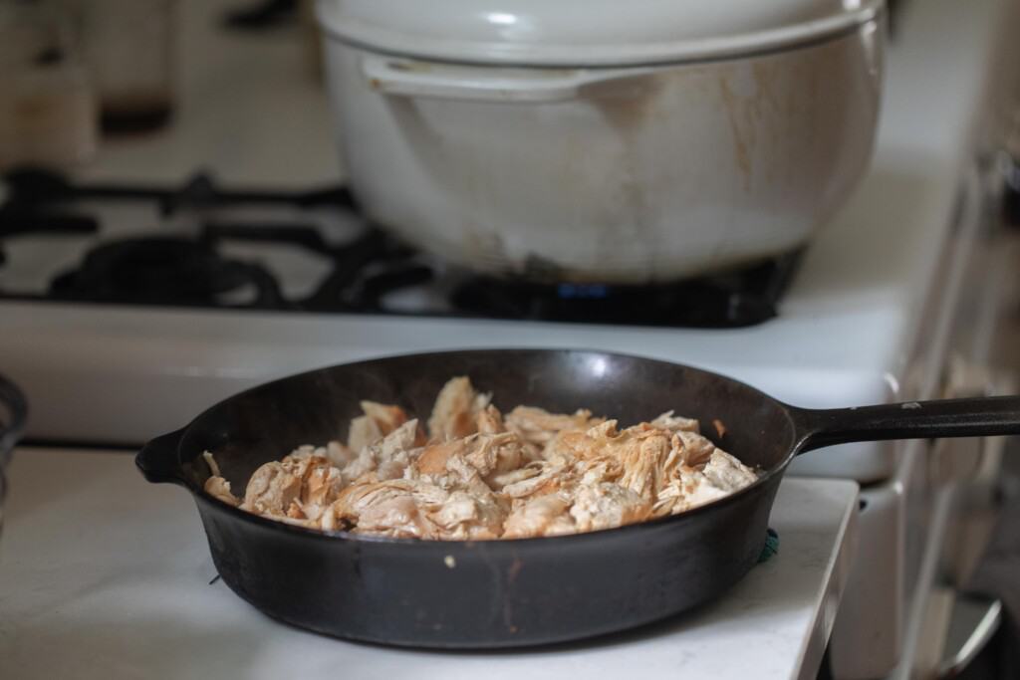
How big is the black pan rim at (487, 541) along its longest side? A rough figure will do. Reply in plain English.
=> The real-world length of the black pan rim at (487, 541) comes to approximately 257 mm.
How big is the pot handle at (483, 81) along its longest side? A rough figure will do. Reply in plain English.
=> The real-world length of the pot handle at (483, 81) comes to approximately 143 mm.
What's the depth of the black pan rim at (487, 541) in this frame? A rough figure will do. Reply in plain English.
=> The black pan rim at (487, 541) is at a depth of 862 mm.
Give me the depth of the pot handle at (483, 81). A rough figure will do. Reply in plain English.
=> The camera sees the pot handle at (483, 81) at a depth of 1058 mm.
